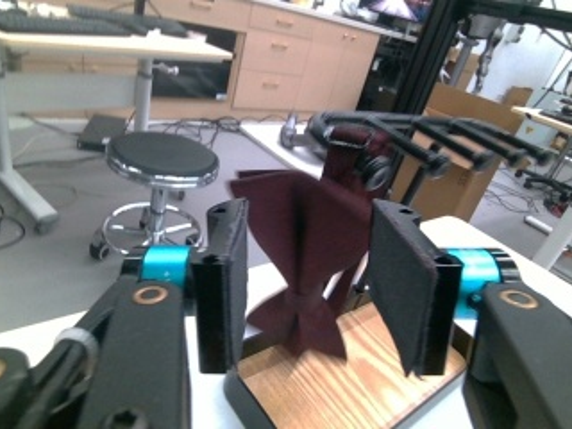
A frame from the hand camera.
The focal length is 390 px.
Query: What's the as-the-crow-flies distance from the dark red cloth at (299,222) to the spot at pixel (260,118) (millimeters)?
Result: around 2916 millimeters
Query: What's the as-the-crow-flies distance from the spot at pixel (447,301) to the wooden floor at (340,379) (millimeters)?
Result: around 233 millimeters
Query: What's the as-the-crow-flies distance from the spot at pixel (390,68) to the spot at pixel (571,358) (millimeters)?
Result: around 3847 millimeters
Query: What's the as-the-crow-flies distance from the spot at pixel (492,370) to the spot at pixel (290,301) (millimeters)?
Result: around 127 millimeters
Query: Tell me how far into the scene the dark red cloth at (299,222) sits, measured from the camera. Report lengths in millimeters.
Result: around 156 millimeters
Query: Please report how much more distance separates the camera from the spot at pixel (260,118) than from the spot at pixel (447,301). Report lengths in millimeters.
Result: around 2897 millimeters
